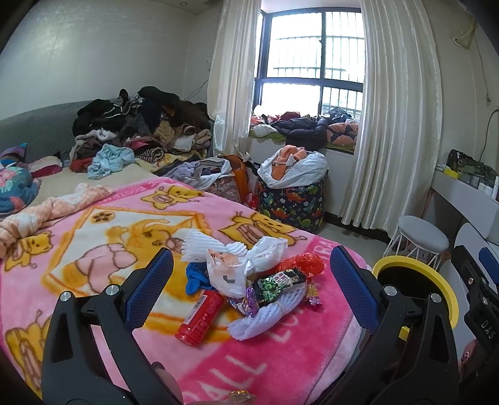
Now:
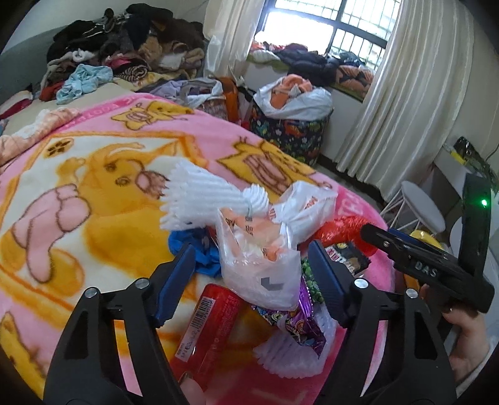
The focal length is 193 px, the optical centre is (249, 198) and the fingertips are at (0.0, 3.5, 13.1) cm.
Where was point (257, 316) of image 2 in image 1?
[232, 309]
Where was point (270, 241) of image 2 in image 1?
[231, 263]
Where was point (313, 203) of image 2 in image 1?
[268, 249]
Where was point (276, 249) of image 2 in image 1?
[233, 265]
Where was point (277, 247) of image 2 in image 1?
[234, 264]
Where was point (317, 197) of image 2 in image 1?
[272, 245]
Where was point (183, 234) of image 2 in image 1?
[194, 267]
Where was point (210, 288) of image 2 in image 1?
[205, 291]
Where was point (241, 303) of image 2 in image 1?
[221, 299]
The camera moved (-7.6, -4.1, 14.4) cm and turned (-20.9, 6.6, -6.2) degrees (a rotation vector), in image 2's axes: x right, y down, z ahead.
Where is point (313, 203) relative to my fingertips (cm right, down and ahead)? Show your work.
In image 1: (268, 249)
Lens distortion: small
With the camera's turn undone = (268, 249) rotated by (20.9, -6.6, 6.2) degrees = (244, 178)
Disparity in x = 244 - 313 = -69 px
Pixels from centre = 244 - 249 = -5 px
Depth = (focal length · move right - pixels from centre · move ahead) / disparity = (193 · (-7.6) - (-5) · 14.4) / (-69) = (-1466.8 - (-72)) / (-69) = -1394.8 / (-69) = 20.2 cm
Right of the camera ≈ 7.0 cm
Down from the camera ≈ 0.6 cm
From the fingertips = (right, down, depth) - fingertips = (7.0, 0.6, 20.2) - (0.0, 3.5, 13.1) = (7.0, -2.9, 7.1) cm
Between the fingers? no
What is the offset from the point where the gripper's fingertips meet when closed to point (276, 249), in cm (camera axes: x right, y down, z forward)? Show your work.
In image 1: (233, 265)
Lens distortion: small
With the camera's turn undone = (233, 265) rotated by (20.9, -6.6, 6.2) degrees = (208, 189)
Disparity in x = 208 - 276 = -68 px
Pixels from centre = 208 - 249 = -41 px
Depth = (focal length · move right - pixels from centre · move ahead) / disparity = (193 · (-7.6) - (-41) · 14.4) / (-68) = (-1466.8 - (-590.4)) / (-68) = -876.4 / (-68) = 12.9 cm
Right of the camera = (x - centre x) · depth / focal length = (276 - 249) · 12.9 / 193 = 1.8 cm
Down from the camera = (y - centre y) · depth / focal length = (249 - 198) · 12.9 / 193 = 3.4 cm
From the fingertips = (right, down, depth) - fingertips = (1.8, 3.4, 12.9) - (0.0, 3.5, 13.1) = (1.8, -0.1, -0.2) cm
Between the fingers? yes
